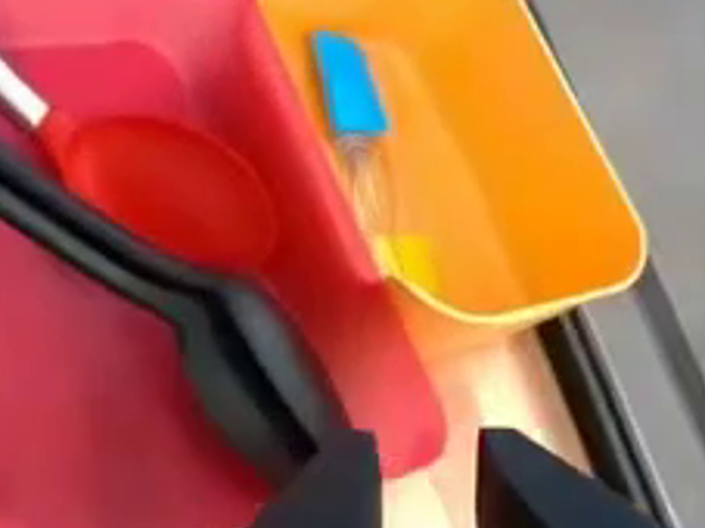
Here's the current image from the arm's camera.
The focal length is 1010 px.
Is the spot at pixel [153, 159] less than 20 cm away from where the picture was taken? Nope.
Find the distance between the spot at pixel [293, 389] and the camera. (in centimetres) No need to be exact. 38 cm.
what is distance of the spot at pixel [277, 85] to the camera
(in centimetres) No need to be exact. 43 cm.
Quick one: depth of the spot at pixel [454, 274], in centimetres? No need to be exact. 50 cm.
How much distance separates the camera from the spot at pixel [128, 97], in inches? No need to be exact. 18 in.
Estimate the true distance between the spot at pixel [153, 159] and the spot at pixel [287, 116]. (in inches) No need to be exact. 2 in.
